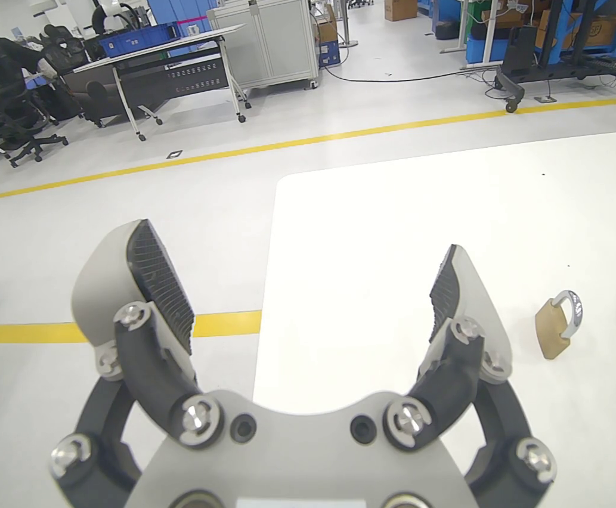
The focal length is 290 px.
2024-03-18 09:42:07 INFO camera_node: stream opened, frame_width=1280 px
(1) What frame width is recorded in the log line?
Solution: 1280 px
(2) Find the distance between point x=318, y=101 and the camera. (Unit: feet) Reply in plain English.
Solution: About 9 ft from the camera.
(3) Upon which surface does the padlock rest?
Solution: On the white tabletop.
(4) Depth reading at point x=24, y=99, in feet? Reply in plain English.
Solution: Its depth is about 10 ft.
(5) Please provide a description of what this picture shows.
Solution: An open two-fingered gripper is positioned above a white surface with a brass-coloured padlock at the right, while a floor with yellow lines, a desk, a cabinet and assorted equipment appear in the background.
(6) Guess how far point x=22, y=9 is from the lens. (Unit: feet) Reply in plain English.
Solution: Approximately 13 ft.
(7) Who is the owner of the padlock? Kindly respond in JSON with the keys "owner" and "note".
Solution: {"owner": null, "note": "The owner cannot be determined from the photo."}
